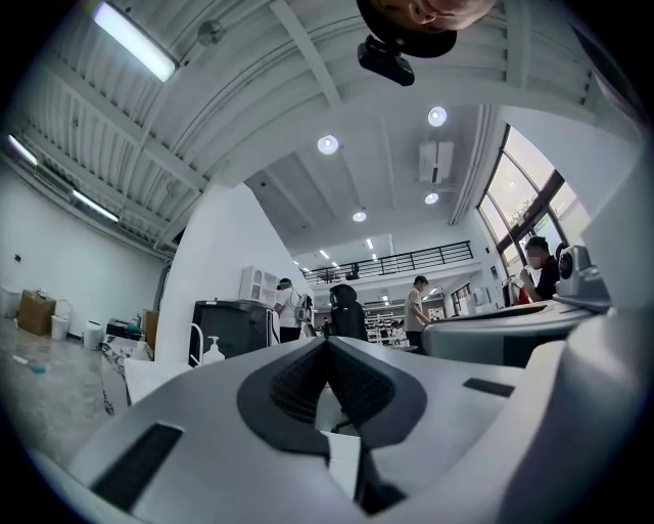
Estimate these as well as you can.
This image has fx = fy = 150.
Query: Distance from camera: which is greater, pixel (x=465, y=219) or the bottle near (x=212, y=352)? Tell me briefly.
Result: Pixel (x=465, y=219) is deeper.
Query: Distance from camera: which is greater, pixel (x=367, y=155) or pixel (x=323, y=235)? Tell me briefly.
Result: Pixel (x=323, y=235) is deeper.
Query: Distance from camera: which is greater, pixel (x=387, y=337) or pixel (x=456, y=173)? Tell me briefly.
Result: Pixel (x=387, y=337) is deeper.
Query: Tell me the distance from the camera to pixel (x=403, y=195). Answer in feet. Roughly is fine. Tell me briefly.
Result: Its depth is about 20 feet.
Query: Work out how far pixel (x=392, y=280) is from the camera's viewpoint. Answer in feet. Roughly is fine. Tell me briefly.
Result: It's about 20 feet away.
Query: Calculate the distance from pixel (x=403, y=195) to the bottle near (x=212, y=352). Answer in feet. Roughly is fine. Tell me briefly.
Result: Approximately 25 feet.
